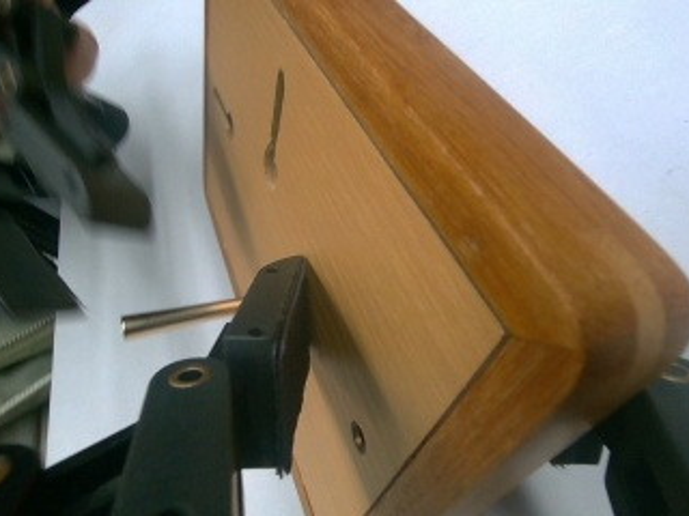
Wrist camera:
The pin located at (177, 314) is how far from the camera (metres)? roughly 0.141 metres
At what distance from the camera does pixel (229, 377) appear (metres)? roughly 0.068 metres
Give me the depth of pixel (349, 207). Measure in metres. roughly 0.079 metres
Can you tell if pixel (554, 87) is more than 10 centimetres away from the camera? yep
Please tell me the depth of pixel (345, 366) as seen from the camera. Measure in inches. roughly 3.5 inches
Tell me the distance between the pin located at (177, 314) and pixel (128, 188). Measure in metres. roughly 0.040 metres
